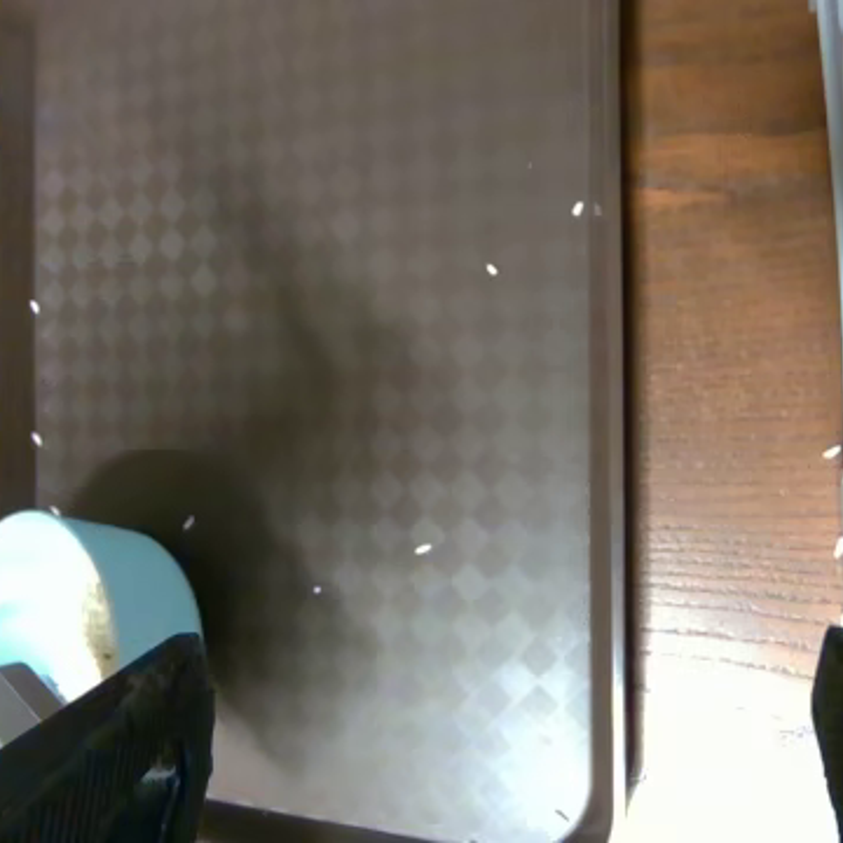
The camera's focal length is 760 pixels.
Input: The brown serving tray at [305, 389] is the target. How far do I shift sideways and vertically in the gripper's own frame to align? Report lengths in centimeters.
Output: Left: 9.0cm / down: 4.8cm
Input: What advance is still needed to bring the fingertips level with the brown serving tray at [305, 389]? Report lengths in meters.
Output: Around 0.217m
